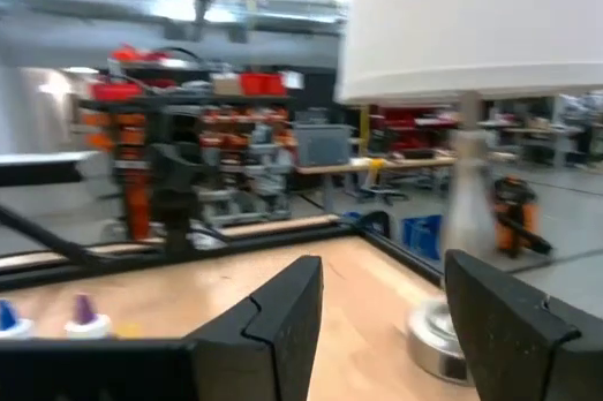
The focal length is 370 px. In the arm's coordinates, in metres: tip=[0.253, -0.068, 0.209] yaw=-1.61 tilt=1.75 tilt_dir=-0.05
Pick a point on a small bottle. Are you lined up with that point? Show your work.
Small bottle: pixel (13, 326)
Where the gripper would land if lowered vertically: below the image
Gap right in the image ≈ -0.290 m
Gap up in the image ≈ 0.173 m
Image right, in the arm's axes = (cos(yaw), sin(yaw)) = (cos(-1.61), sin(-1.61)) = (-0.039, -0.999)
Image up, in the arm's axes = (-sin(yaw), cos(yaw)) = (0.999, -0.039)
Move = gap right × image right + gap up × image up = -0.290 × (-0.039, -0.999) + 0.173 × (0.999, -0.039) = (0.184, 0.283) m
Goal = tip + move = (0.253, -0.068) + (0.184, 0.283) = (0.437, 0.215) m
Distance to move = √(0.184² + 0.283²) = 0.338 m
Lined up (within 0.02 m)? 0.338 ≥ 0.02, so no
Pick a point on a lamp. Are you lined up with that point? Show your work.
Lamp: pixel (464, 47)
Where the gripper would land if lowered vertically: below the image
Gap right in the image ≈ 0.068 m
Gap up in the image ≈ 0.155 m
Image right, in the arm's axes = (cos(yaw), sin(yaw)) = (cos(-1.61), sin(-1.61)) = (-0.039, -0.999)
Image up, in the arm's axes = (-sin(yaw), cos(yaw)) = (0.999, -0.039)
Move = gap right × image right + gap up × image up = 0.068 × (-0.039, -0.999) + 0.155 × (0.999, -0.039) = (0.152, -0.074) m
Goal = tip + move = (0.253, -0.068) + (0.152, -0.074) = (0.405, -0.142) m
Distance to move = √(0.152² + (-0.074)²) = 0.169 m
Lined up (within 0.02 m)? 0.169 ≥ 0.02, so no
